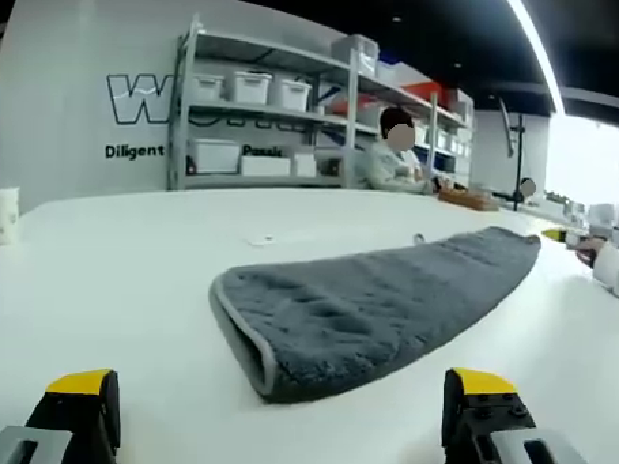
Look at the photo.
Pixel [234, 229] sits 447 mm from the camera.
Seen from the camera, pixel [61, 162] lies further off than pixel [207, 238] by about 1278 mm.
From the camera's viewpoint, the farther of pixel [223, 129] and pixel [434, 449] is pixel [223, 129].
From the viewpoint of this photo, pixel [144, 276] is 242 mm away.
